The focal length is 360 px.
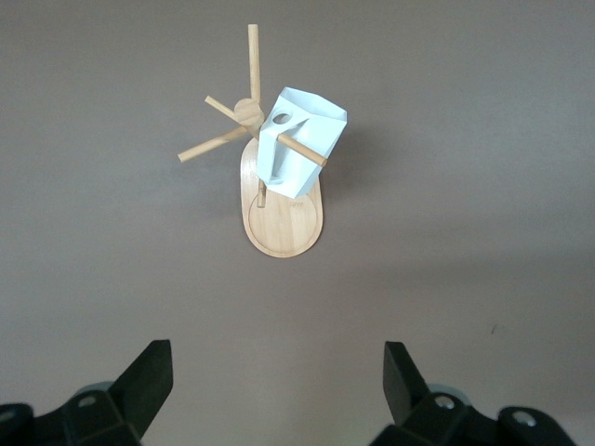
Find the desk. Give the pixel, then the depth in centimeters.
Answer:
(465, 280), 63.0 centimeters

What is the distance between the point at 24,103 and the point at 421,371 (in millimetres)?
846

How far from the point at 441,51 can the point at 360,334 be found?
50.3 centimetres

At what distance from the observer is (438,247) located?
24.62 inches

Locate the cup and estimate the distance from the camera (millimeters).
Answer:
(304, 139), 374 millimeters

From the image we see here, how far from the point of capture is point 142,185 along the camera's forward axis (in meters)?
0.631

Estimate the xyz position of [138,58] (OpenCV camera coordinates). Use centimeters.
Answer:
(-27.6, -28.8, 60.8)

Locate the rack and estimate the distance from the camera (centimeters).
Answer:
(280, 214), 61.8 centimeters

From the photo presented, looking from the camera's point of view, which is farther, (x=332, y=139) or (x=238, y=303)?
(x=238, y=303)

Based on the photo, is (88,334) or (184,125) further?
(88,334)

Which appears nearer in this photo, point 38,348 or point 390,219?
point 390,219

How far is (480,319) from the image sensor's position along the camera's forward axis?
63.6 cm

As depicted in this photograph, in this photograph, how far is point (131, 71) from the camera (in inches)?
24.04

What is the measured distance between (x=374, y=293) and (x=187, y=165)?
396mm

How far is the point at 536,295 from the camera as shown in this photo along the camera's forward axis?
2.062 ft

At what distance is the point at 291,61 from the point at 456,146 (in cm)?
31.2

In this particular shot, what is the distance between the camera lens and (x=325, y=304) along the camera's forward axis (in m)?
0.642

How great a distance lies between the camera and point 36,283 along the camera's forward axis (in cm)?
65.3

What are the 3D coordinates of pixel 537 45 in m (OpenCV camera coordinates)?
(0.391, -0.299, 0.589)

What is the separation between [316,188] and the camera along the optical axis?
0.609 metres
